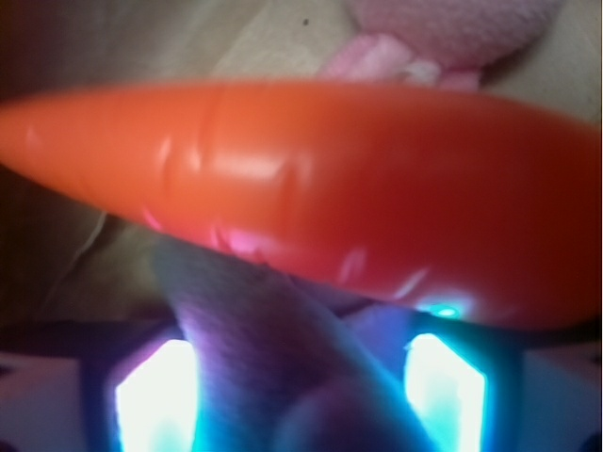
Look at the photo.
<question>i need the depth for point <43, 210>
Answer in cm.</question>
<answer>I'd estimate 7.4 centimetres.</answer>
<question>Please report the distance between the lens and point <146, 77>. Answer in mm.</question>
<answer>Close to 68 millimetres.</answer>
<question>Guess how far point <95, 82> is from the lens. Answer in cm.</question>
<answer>Maybe 6.6 centimetres.</answer>
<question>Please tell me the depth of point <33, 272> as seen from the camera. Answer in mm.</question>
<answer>About 75 millimetres from the camera.</answer>
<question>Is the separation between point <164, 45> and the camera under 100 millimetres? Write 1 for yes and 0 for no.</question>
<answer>1</answer>
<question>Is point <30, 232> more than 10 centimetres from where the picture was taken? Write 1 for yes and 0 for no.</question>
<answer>0</answer>
